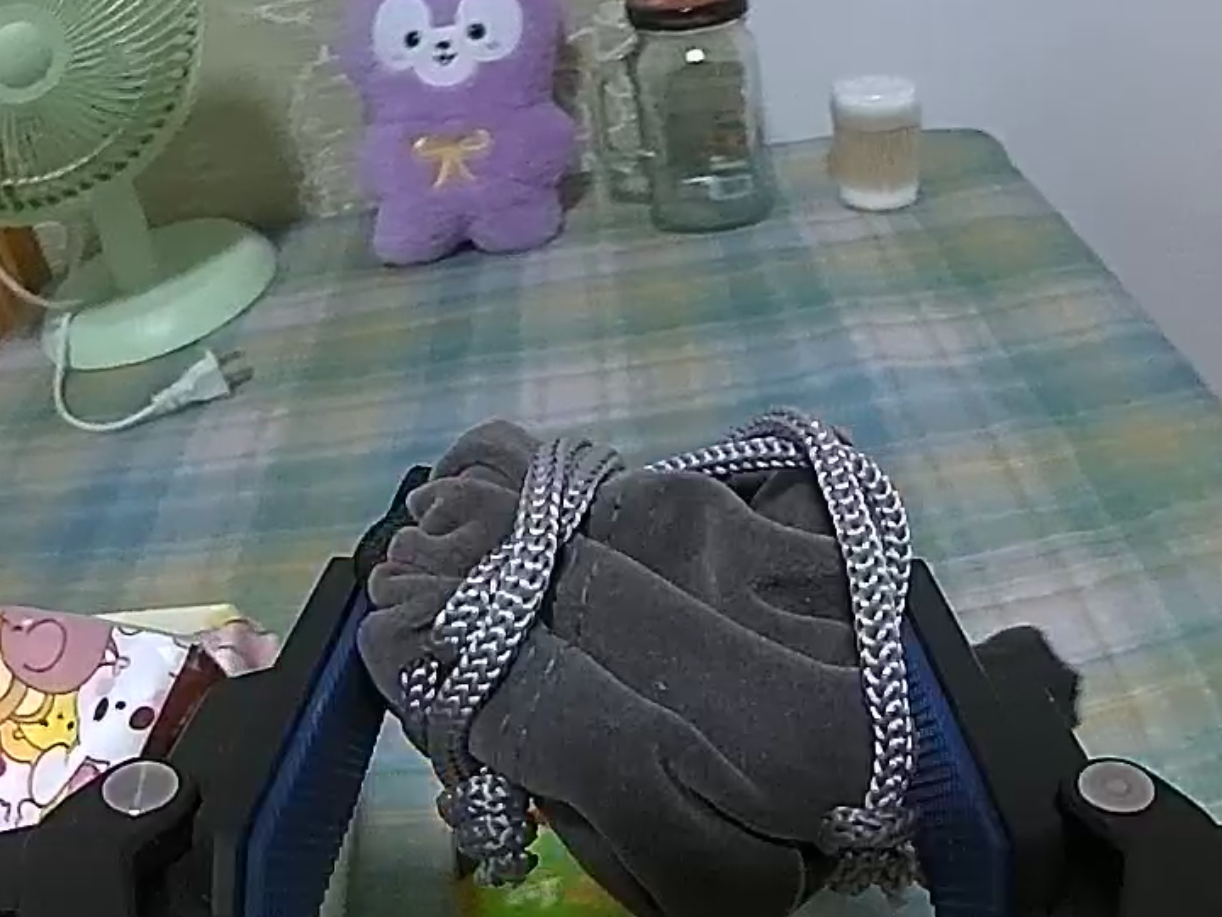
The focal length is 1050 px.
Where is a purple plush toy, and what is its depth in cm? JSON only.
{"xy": [450, 50], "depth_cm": 60.0}
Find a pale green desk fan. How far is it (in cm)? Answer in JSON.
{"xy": [17, 4], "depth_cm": 44.9}
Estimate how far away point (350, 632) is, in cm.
10.1
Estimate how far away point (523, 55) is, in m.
0.612
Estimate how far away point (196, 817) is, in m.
0.073
